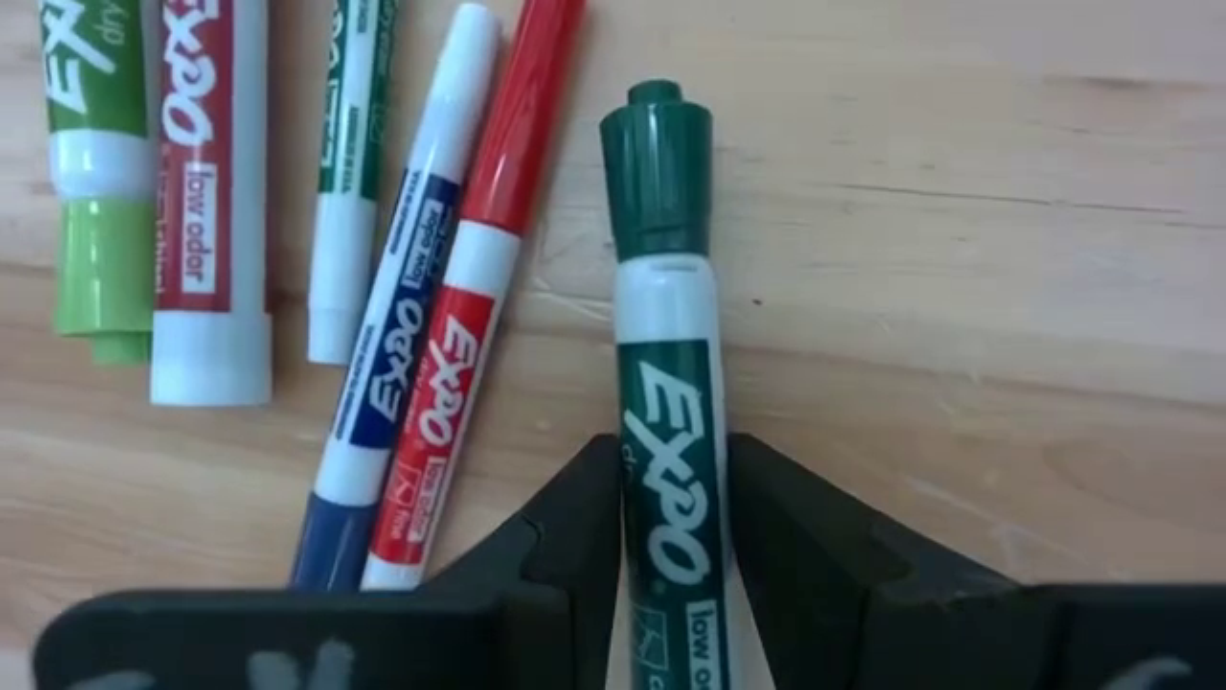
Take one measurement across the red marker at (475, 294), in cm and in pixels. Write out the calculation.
Physical size ≈ 1.0 cm
Endpoints: (442, 285), (503, 302)
Apparent size = √((503 − 442)² + (302 − 285)²) = 63 px
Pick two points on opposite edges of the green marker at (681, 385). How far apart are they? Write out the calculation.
Physical size ≈ 1.6 cm
Endpoints: (621, 388), (723, 383)
Apparent size = √((723 − 621)² + (388 − 383)²) = 102 px
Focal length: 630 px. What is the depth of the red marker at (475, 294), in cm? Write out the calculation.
Distance from the camera = focal length × physical size ÷ apparent size = 630 × 1.0 ÷ 63 = 10.0 cm
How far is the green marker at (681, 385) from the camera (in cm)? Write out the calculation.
Distance from the camera = focal length × physical size ÷ apparent size = 630 × 1.6 ÷ 102 = 9.9 cm
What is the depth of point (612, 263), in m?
0.112
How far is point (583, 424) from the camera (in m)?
0.113
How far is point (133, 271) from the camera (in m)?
0.109
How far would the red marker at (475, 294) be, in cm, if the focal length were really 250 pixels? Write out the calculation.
Distance from the camera = focal length × physical size ÷ apparent size = 250 × 1.0 ÷ 63 = 4.0 cm
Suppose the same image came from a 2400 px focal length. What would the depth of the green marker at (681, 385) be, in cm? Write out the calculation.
Distance from the camera = focal length × physical size ÷ apparent size = 2400 × 1.6 ÷ 102 = 37.6 cm
